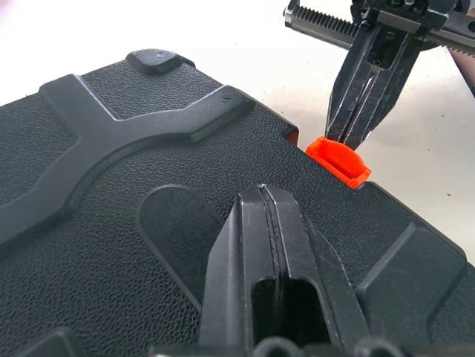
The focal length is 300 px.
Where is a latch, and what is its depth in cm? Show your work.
Pixel: (340, 160)
Opposite edges: (314, 140), (366, 180)
Size in pixels = sqrt((366 - 314)**2 + (180 - 140)**2) = 66 px
Physical size ~ 2.8 cm
Distance from the camera = focal length * physical size / size in pixels = 300 * 2.8 / 66 = 12.7 cm
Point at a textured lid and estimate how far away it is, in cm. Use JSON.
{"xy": [148, 245], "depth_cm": 9.5}
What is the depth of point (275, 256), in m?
0.063
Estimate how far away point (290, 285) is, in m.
0.059
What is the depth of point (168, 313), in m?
0.082
